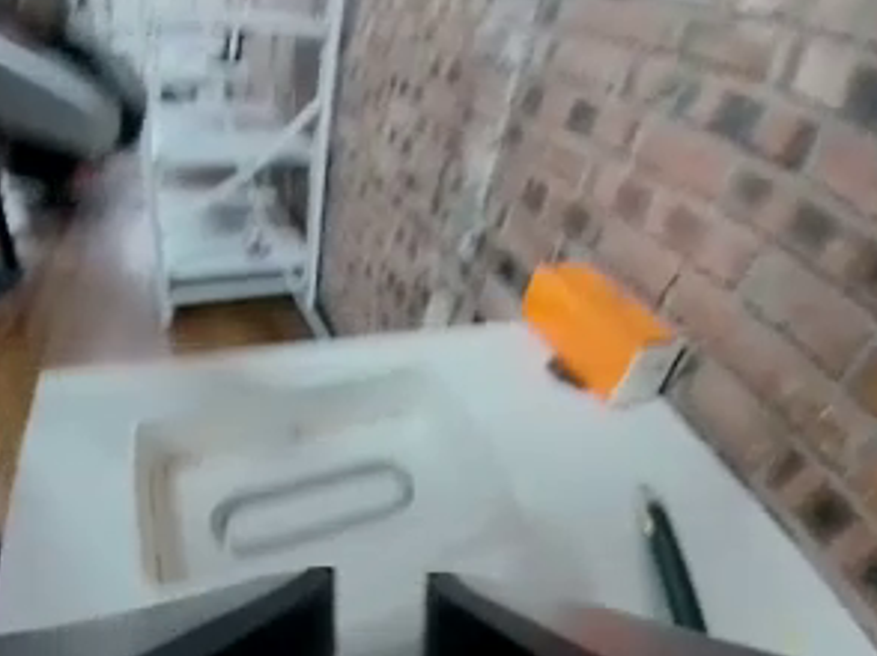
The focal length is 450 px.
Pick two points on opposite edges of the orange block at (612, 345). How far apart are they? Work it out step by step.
Physical size ≈ 20.9 cm
Endpoints: (533, 284), (665, 386)
Size in the image = √((665 - 533)² + (386 - 284)²) = 167 px
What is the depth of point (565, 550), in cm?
33.4
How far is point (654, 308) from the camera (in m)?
0.53
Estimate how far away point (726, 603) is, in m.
0.31
